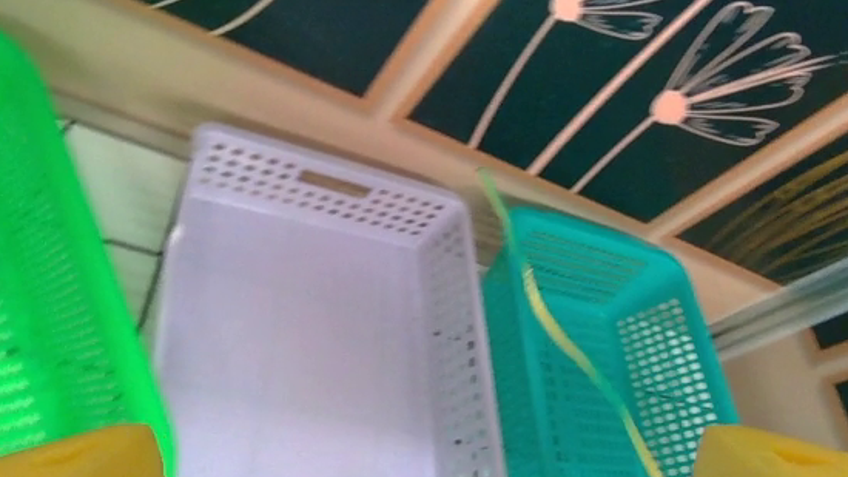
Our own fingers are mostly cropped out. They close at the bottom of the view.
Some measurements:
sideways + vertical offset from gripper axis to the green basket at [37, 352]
You'd move 25.3 cm left and 17.4 cm down.

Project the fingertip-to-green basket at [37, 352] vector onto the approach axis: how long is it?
24.9 cm in the pointing direction.

